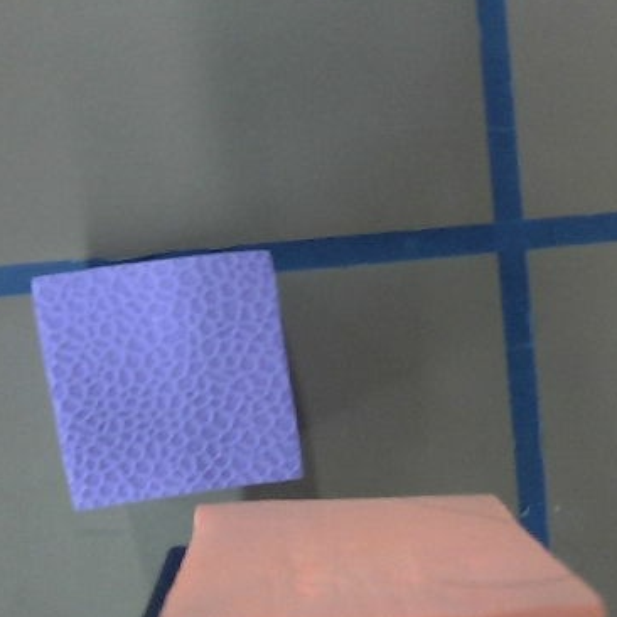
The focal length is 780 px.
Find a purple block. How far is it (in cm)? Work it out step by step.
Position in the image: (164, 356)
Opposite edges: (51, 395), (286, 359)
Size in pixels = sqrt((286 - 51)^2 + (395 - 359)^2) = 238 px
True size: about 6.2 cm
Distance = focal length * true size / size in pixels = 780 * 6.2 / 238 = 20.3 cm
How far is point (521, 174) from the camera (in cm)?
23.7
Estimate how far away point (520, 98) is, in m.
0.24
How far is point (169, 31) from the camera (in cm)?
22.8
